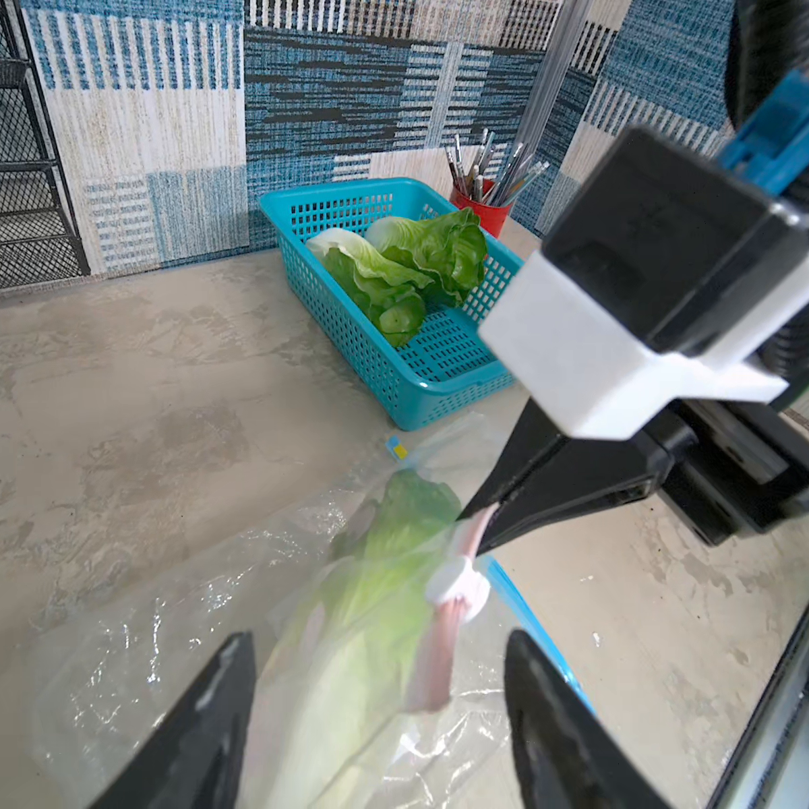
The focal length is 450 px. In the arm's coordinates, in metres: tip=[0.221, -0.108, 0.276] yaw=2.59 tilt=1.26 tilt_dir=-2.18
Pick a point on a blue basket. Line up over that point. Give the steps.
Blue basket: at (439, 385)
Spot straight below the gripper: (307, 796)
Gap right in the image: about 0.080 m
Gap up in the image: about 0.248 m
Image right, in the arm's axes = (cos(yaw), sin(yaw)) = (cos(2.59), sin(2.59)) = (-0.852, 0.524)
Image up, in the arm's axes = (-sin(yaw), cos(yaw)) = (-0.524, -0.852)
Move = gap right * image right + gap up * image up = 0.080 * (-0.852, 0.524) + 0.248 * (-0.524, -0.852) = (-0.198, -0.169) m
New position = tip + move = (0.221, -0.108) + (-0.198, -0.169) = (0.023, -0.277) m
Length of the move = sqrt((-0.198)^2 + (-0.169)^2) = 0.260 m
Already lined up (within 0.02 m)? 0.260 >= 0.02, so no
